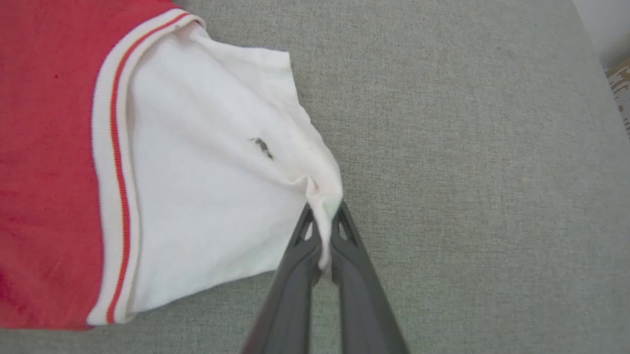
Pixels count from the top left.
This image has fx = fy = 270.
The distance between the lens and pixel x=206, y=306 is 4.9 inches.
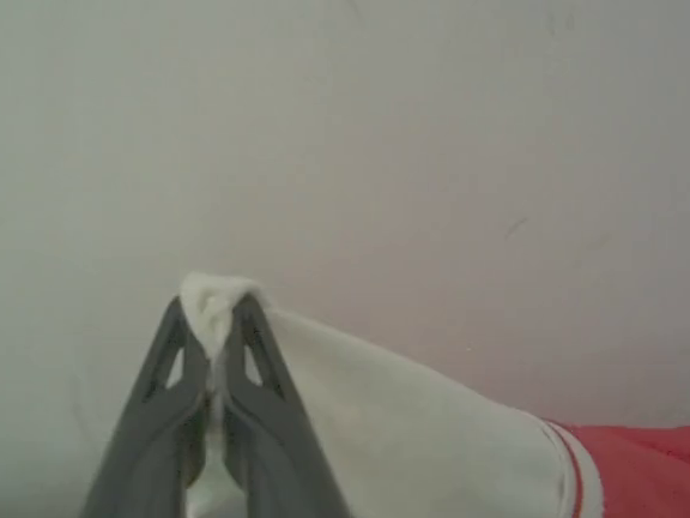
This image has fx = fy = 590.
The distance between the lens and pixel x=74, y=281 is 12.2 inches.
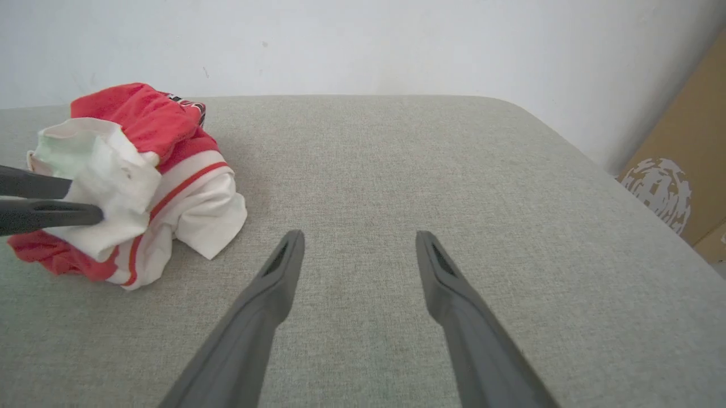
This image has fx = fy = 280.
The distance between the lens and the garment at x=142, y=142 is 6.0 inches.
